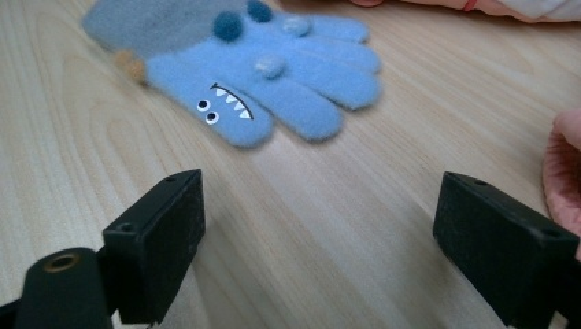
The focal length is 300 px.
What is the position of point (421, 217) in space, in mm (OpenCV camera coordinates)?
(46, 19, 105)

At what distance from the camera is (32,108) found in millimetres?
130

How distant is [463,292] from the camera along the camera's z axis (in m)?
0.092

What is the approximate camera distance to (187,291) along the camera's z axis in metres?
0.093

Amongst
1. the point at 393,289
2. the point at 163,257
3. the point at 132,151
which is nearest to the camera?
the point at 163,257

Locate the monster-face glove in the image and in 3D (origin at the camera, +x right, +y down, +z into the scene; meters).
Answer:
[274, 76], at (-0.006, -0.038, 0.127)

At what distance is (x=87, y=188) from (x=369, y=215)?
0.343 feet

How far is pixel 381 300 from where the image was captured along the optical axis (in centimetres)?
9.2

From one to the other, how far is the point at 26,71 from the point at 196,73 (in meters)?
0.087

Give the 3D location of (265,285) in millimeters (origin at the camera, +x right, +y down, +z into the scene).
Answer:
(-8, 38, 94)

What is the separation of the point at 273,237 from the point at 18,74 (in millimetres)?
145

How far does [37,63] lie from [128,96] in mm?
55

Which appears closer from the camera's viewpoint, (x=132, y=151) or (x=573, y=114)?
(x=573, y=114)

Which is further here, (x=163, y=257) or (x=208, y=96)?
(x=208, y=96)

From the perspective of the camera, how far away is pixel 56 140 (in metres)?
0.121

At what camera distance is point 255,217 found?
105mm

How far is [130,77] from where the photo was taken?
0.138 meters

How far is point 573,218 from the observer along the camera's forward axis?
9.8 centimetres
